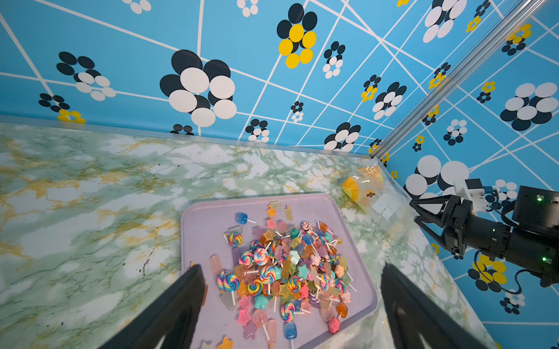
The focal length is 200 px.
What distance is the surface at column 170, row 103 from the camera at? Answer in a sentence.
Seen from the camera, the surface at column 170, row 103 lies at a depth of 43.8 cm.

What distance is the surface at column 286, row 61 from the camera at? Answer in a sentence.
Seen from the camera, the surface at column 286, row 61 lies at a depth of 45.6 cm.

What distance is the surface at column 157, row 184 from the camera at? Answer in a sentence.
Seen from the camera, the surface at column 157, row 184 lies at a depth of 38.4 cm.

What distance is the surface at column 229, row 220 from the camera at? Answer in a sentence.
Seen from the camera, the surface at column 229, row 220 lies at a depth of 40.0 cm.

What distance is the surface at column 137, row 68 from the camera at? Answer in a sentence.
Seen from the camera, the surface at column 137, row 68 lies at a depth of 36.8 cm.

What distance is the surface at column 353, row 68 from the camera at? Answer in a sentence.
Seen from the camera, the surface at column 353, row 68 lies at a depth of 53.4 cm.

From where this photo was taken, how far away is the surface at column 410, row 43? Answer in a sentence.
The distance between the camera and the surface at column 410, row 43 comes out to 53.0 cm.

Based on this photo, what's the distance between the surface at column 137, row 68 and the surface at column 286, row 61? Answer in a sentence.
The 3D distance between the surface at column 137, row 68 and the surface at column 286, row 61 comes to 30.0 cm.

